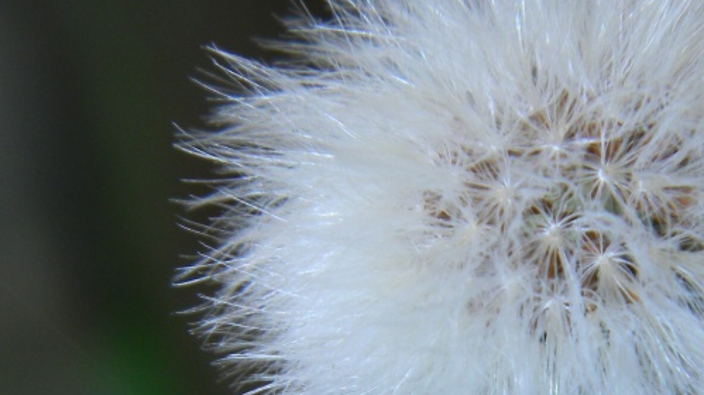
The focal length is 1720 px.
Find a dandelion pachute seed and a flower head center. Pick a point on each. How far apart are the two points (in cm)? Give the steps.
Dandelion pachute seed: at (581, 198), depth ≈ 6.7 cm
Flower head center: at (570, 202), depth ≈ 6.7 cm
Offset across the image ≈ 0.0 cm
Depth offset = 6.7 - 6.7 = 0.0 cm
Distance = √(offset across the image² + depth offset²) = √(0.0² + 0.0²) = 0.0 cm
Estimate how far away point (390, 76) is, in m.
0.07
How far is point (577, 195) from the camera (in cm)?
6.7
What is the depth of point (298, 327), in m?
0.07
